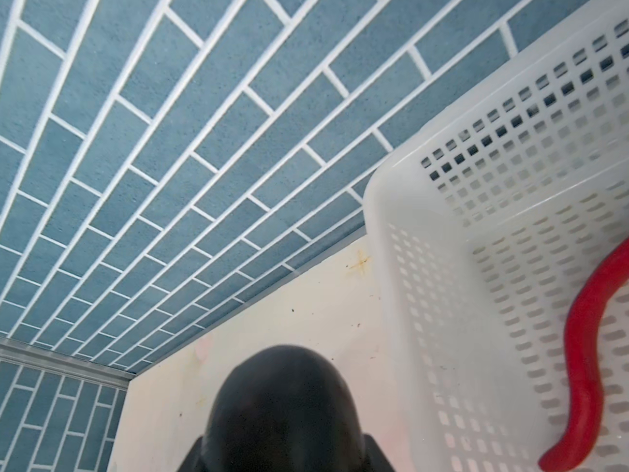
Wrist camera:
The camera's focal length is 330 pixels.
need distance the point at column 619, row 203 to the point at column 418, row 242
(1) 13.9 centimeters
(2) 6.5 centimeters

(1) 13.9 centimeters

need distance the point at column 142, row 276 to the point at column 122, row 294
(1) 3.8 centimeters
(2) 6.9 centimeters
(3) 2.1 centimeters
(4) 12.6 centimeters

(2) 6.9 centimeters

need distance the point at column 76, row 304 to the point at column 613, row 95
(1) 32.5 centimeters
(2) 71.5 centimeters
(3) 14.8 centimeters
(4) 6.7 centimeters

(2) 71.5 centimeters

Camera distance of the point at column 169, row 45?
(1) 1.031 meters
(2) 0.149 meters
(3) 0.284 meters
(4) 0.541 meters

(3) 0.284 meters

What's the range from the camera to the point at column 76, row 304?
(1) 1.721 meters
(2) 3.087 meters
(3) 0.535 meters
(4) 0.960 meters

(3) 0.535 meters

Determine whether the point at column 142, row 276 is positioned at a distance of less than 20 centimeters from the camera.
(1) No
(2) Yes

(1) No

